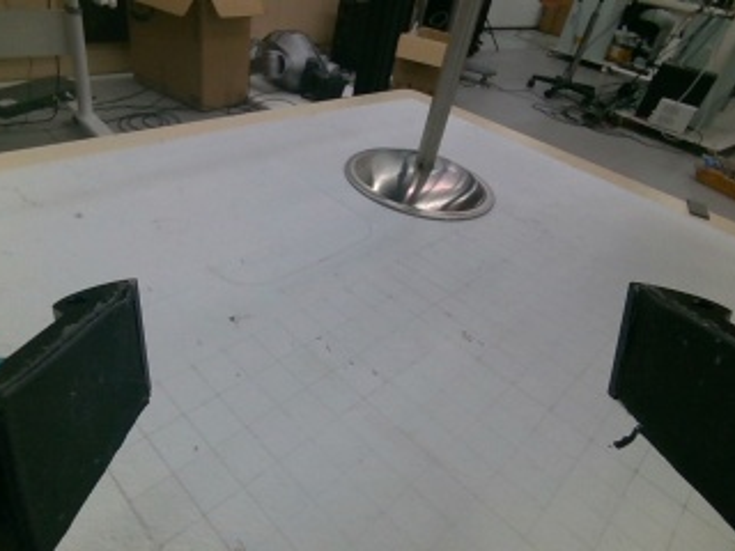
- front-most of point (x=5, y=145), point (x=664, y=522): point (x=664, y=522)
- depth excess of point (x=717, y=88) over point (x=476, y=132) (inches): 103
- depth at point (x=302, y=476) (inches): 9
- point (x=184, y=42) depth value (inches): 84
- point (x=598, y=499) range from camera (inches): 10
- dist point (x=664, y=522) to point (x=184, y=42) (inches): 95
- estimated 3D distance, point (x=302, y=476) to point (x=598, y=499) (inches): 6
